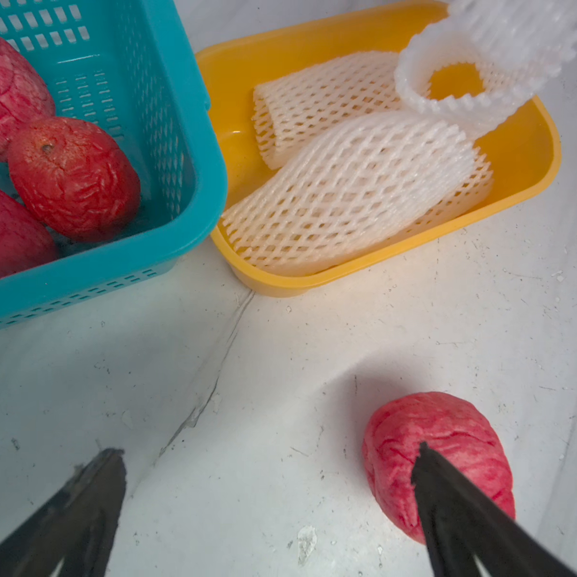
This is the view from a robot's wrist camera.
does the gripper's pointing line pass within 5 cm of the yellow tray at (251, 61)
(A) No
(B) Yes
A
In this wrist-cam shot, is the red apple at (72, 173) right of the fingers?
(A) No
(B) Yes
A
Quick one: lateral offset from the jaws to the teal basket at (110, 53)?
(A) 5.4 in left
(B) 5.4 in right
A
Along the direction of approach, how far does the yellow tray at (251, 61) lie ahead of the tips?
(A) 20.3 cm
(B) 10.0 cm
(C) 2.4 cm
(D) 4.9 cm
A
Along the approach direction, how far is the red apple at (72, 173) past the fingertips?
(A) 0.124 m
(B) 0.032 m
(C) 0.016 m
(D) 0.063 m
A
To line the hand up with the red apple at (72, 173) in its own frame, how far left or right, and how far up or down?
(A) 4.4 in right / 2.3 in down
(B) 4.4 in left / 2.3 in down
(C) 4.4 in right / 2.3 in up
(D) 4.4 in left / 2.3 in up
D
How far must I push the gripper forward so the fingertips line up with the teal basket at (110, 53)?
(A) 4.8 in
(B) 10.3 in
B
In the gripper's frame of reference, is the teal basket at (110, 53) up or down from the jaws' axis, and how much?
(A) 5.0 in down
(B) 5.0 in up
B
